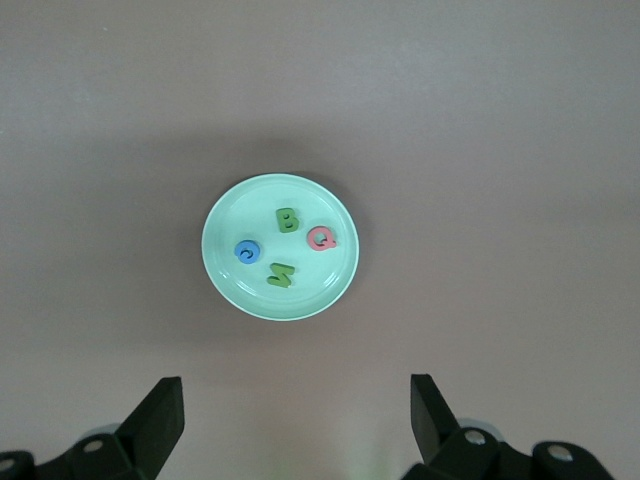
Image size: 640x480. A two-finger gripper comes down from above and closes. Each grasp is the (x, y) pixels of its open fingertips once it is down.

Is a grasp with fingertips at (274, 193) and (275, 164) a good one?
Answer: Yes

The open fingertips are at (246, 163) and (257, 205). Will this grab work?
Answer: Yes

